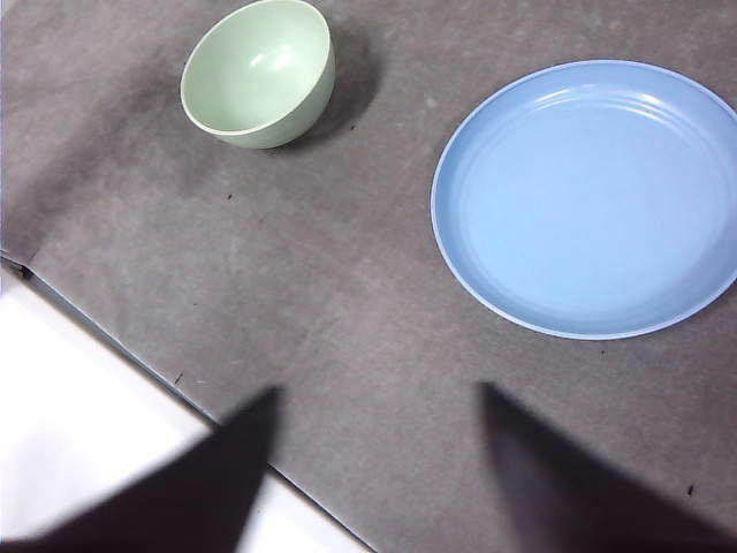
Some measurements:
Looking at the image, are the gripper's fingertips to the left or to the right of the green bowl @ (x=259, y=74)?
right
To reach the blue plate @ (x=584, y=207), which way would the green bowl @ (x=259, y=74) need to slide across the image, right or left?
right
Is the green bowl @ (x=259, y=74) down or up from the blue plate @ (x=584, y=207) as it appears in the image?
up
